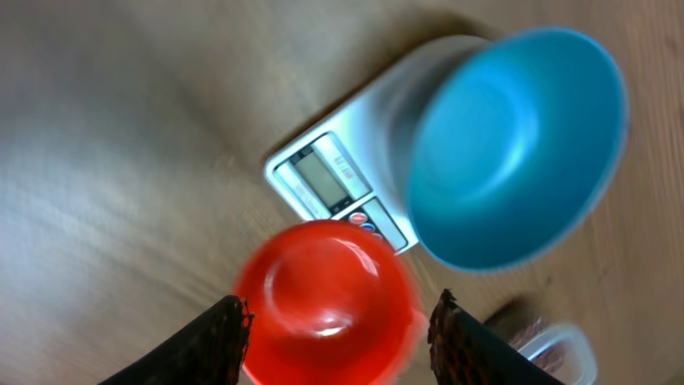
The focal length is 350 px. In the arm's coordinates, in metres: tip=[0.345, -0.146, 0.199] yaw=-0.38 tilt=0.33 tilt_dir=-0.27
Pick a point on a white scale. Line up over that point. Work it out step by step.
White scale: pixel (336, 172)
Going straight down, the gripper lands at: (314, 261)
Error right in the picture ≈ 0.058 m
Error up in the picture ≈ -0.030 m (measured in the arm's xy plane; from this camera angle, the point appears above the landing spot)
Picture right, in the arm's axes = (cos(yaw), sin(yaw)) = (cos(-0.38), sin(-0.38)) = (0.929, -0.371)
Picture up, in the arm's axes = (-sin(yaw), cos(yaw)) = (0.371, 0.929)
Move = error right × picture right + error up × picture up = 0.058 × (0.929, -0.371) + (-0.030) × (0.371, 0.929) = (0.043, -0.049) m
Goal = tip + move = (0.345, -0.146) + (0.043, -0.049) = (0.388, -0.195) m
Distance to move = √(0.043² + (-0.049)²) = 0.065 m
Lined up to begin with (within 0.02 m)? 0.065 ≥ 0.02, so no
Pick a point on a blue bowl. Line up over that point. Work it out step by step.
Blue bowl: pixel (521, 138)
Going straight down, the gripper lands at: (314, 261)
Error right in the picture ≈ 0.213 m
Error up in the picture ≈ -0.004 m
Picture right, in the arm's axes = (cos(yaw), sin(yaw)) = (cos(-0.38), sin(-0.38)) = (0.929, -0.371)
Picture up, in the arm's axes = (-sin(yaw), cos(yaw)) = (0.371, 0.929)
Move = error right × picture right + error up × picture up = 0.213 × (0.929, -0.371) + (-0.004) × (0.371, 0.929) = (0.196, -0.083) m
Goal = tip + move = (0.345, -0.146) + (0.196, -0.083) = (0.541, -0.229) m
Distance to move = √(0.196² + (-0.083)²) = 0.213 m
Lined up to begin with (within 0.02 m)? 0.213 ≥ 0.02, so no
